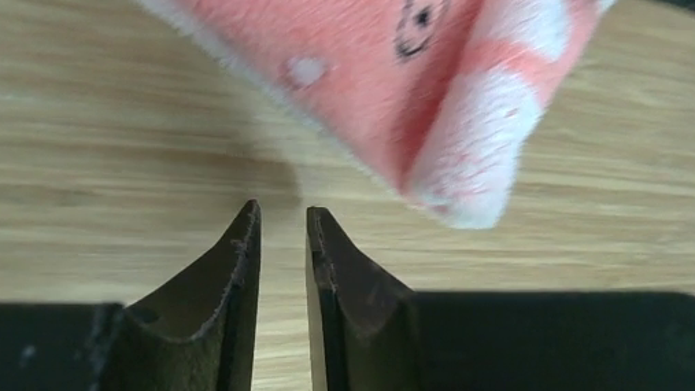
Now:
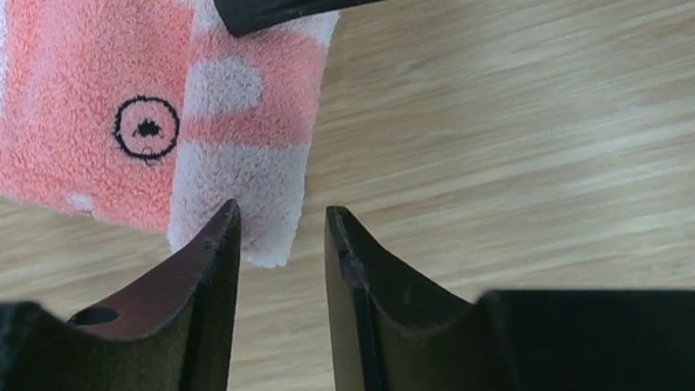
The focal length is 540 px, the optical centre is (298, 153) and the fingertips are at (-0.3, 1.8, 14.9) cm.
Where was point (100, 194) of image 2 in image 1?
[347, 75]
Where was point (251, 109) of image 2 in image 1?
[552, 62]
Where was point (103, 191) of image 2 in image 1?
[353, 73]
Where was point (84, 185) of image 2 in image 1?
[332, 55]
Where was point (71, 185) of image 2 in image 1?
[316, 48]
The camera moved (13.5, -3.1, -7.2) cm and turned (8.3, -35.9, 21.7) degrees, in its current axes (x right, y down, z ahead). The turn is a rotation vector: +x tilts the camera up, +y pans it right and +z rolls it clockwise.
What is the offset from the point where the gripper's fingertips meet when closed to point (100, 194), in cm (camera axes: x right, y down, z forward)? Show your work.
In image 1: (347, 75)
Lens distortion: small
Without the rotation = (347, 75) rotated by (-8.3, 35.9, -21.7) degrees = (723, 50)
Disparity in x = 723 - 100 = 623 px
Pixels from centre = 723 - 298 = 425 px
Depth = (focal length * move right - pixels from centre * move ahead) / disparity = (540 * 13.5 - 425 * (-7.2)) / 623 = (7290 - (-3060)) / 623 = 10350 / 623 = 16.6 cm
Right of the camera = (x - centre x) * depth / focal length = (100 - 298) * 16.6 / 540 = -6.1 cm
Down from the camera = (y - centre y) * depth / focal length = (194 - 153) * 16.6 / 540 = 1.3 cm
Offset = (right, down, depth) - fingertips = (-6.1, 1.3, 16.6) - (-0.3, 1.8, 14.9) = (-5.8, -0.5, 1.7) cm
Between the fingers? no
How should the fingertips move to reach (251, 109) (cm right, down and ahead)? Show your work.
In image 1: (552, 62)
Lens distortion: small
Without the rotation = (552, 62) rotated by (-8.3, 35.9, -21.7) degrees = (1120, -140)
Disparity in x = 1120 - 251 = 869 px
Pixels from centre = 1120 - 298 = 822 px
Depth = (focal length * move right - pixels from centre * move ahead) / disparity = (540 * 13.5 - 822 * (-7.2)) / 869 = (7290 - (-5918.4)) / 869 = 13208.4 / 869 = 15.2 cm
Right of the camera = (x - centre x) * depth / focal length = (251 - 298) * 15.2 / 540 = -1.3 cm
Down from the camera = (y - centre y) * depth / focal length = (109 - 153) * 15.2 / 540 = -1.2 cm
Offset = (right, down, depth) - fingertips = (-1.3, -1.2, 15.2) - (-0.3, 1.8, 14.9) = (-1.0, -3.0, 0.3) cm
Between the fingers? no
